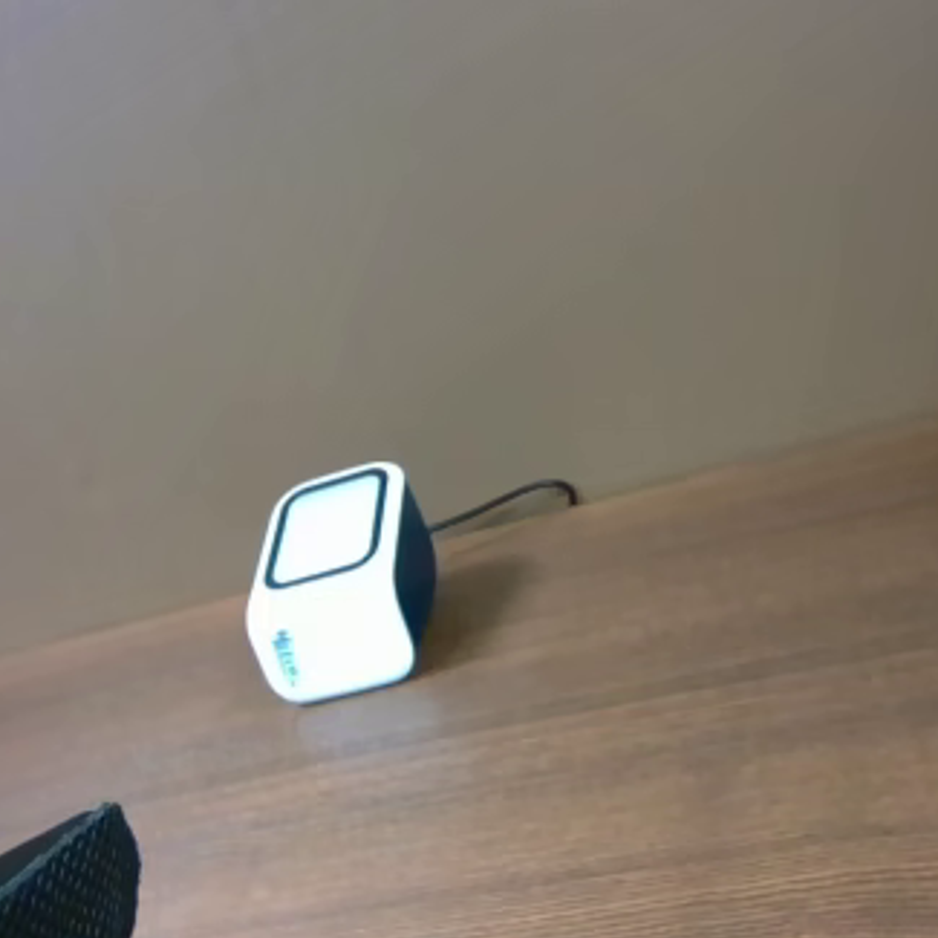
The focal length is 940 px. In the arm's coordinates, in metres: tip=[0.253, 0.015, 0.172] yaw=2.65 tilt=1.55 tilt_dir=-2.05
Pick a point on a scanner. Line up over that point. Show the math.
Scanner: pixel (342, 587)
Going straight down, the gripper lands: below the image
Gap right in the image ≈ -0.181 m
Gap up in the image ≈ 0.361 m
Image right, in the arm's axes = (cos(yaw), sin(yaw)) = (cos(2.65), sin(2.65)) = (-0.882, 0.472)
Image up, in the arm's axes = (-sin(yaw), cos(yaw)) = (-0.472, -0.882)
Move = gap right × image right + gap up × image up = -0.181 × (-0.882, 0.472) + 0.361 × (-0.472, -0.882) = (-0.011, -0.404) m
Goal = tip + move = (0.253, 0.015) + (-0.011, -0.404) = (0.242, -0.389) m
Distance to move = √((-0.011)² + (-0.404)²) = 0.404 m
Lined up before moving (within 0.02 m)? 0.404 ≥ 0.02, so no
